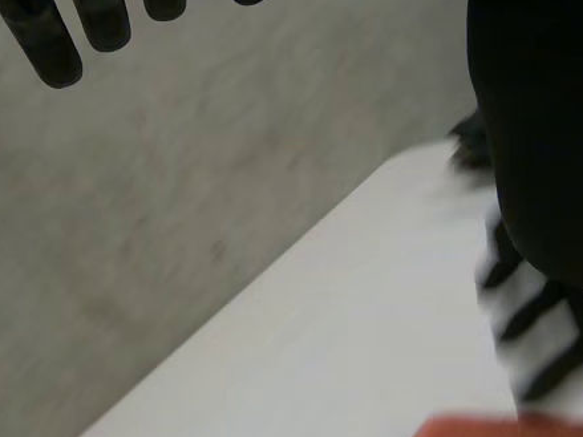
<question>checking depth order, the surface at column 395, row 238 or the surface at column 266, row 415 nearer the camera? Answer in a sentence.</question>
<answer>Pretty sure it's the surface at column 266, row 415.</answer>
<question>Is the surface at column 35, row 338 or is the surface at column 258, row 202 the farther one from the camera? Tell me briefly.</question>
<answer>The surface at column 258, row 202.</answer>
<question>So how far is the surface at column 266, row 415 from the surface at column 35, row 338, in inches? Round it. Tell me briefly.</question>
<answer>About 12 inches, straight-line.</answer>
